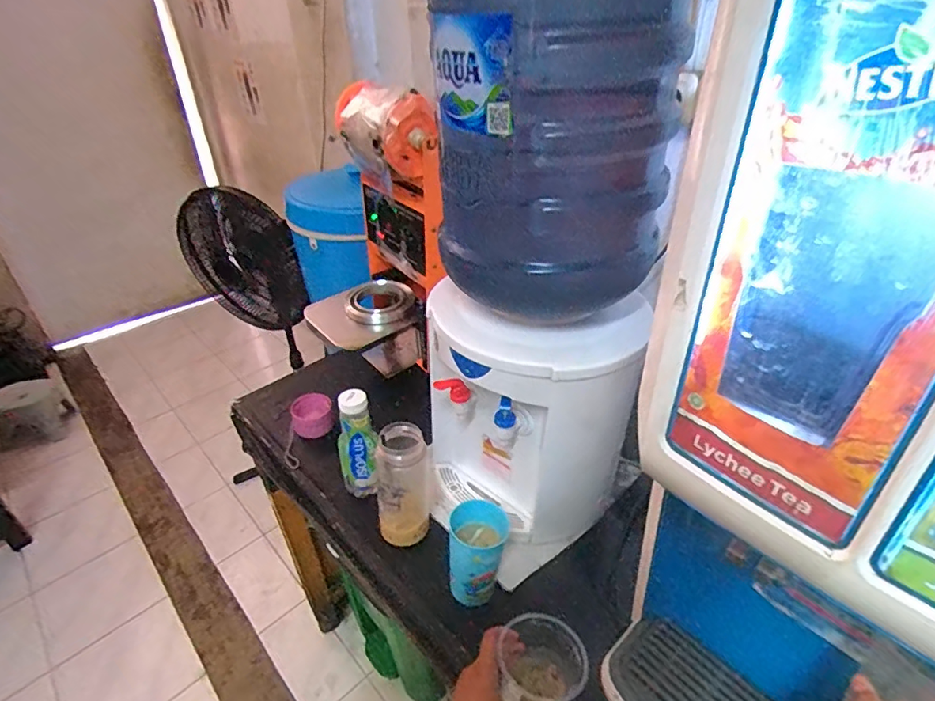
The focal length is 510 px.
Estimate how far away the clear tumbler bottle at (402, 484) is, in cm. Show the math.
Opposite edges: (401, 421), (404, 547)
Real span ≈ 17.9 cm
Apparent span = √((404 − 401)² + (547 − 421)²) = 126 px
Depth = focal length × real span / apparent span = 510 × 17.9 / 126 = 72.5 cm
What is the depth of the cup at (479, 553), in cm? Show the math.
Opposite edges: (480, 499), (476, 607)
Real span ≈ 13.9 cm
Apparent span = √((480 − 476)² + (607 − 499)²) = 108 px
Depth = focal length × real span / apparent span = 510 × 13.9 / 108 = 65.6 cm
